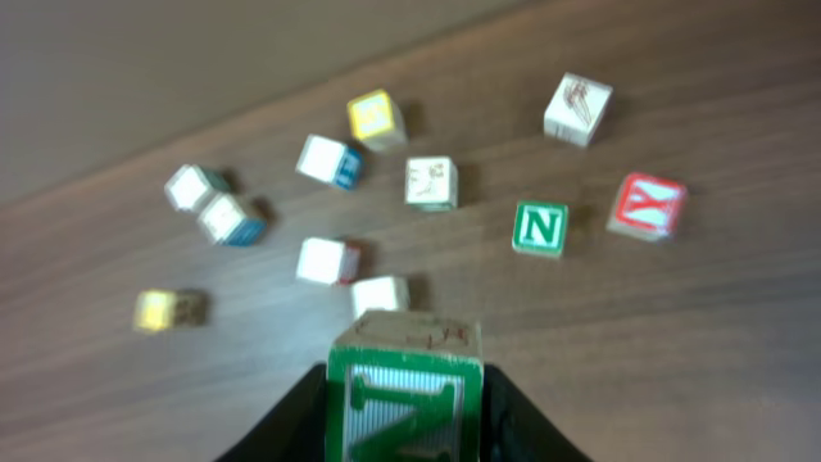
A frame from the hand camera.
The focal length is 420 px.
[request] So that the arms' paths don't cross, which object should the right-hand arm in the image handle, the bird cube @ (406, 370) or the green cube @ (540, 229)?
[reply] the green cube
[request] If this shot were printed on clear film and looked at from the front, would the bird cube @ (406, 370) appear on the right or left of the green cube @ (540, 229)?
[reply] left
